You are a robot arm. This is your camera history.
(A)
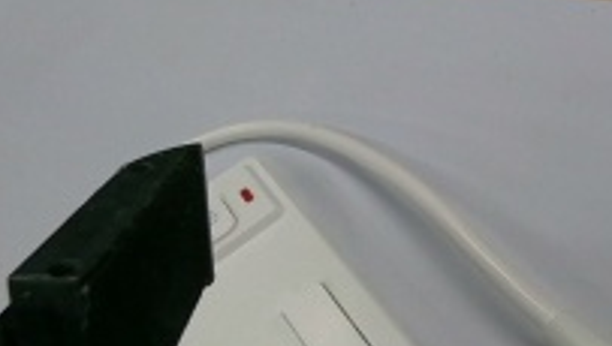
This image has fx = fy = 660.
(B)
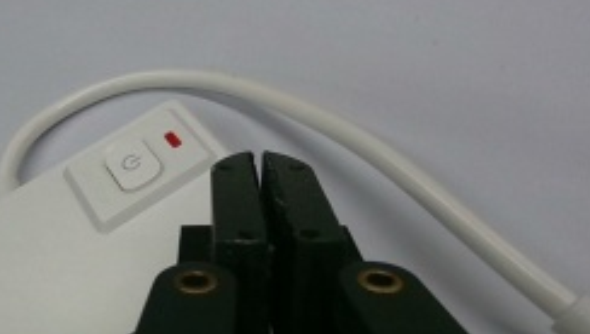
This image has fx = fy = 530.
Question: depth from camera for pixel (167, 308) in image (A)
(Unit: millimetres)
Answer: Around 88 mm.

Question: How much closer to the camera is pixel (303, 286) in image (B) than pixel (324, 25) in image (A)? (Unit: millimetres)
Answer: 229 mm.

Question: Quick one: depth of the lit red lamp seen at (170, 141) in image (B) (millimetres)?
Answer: Around 150 mm.

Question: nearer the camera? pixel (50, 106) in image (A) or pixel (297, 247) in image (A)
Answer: Pixel (297, 247) in image (A).

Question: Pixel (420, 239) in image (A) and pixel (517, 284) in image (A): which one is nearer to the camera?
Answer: Pixel (517, 284) in image (A).

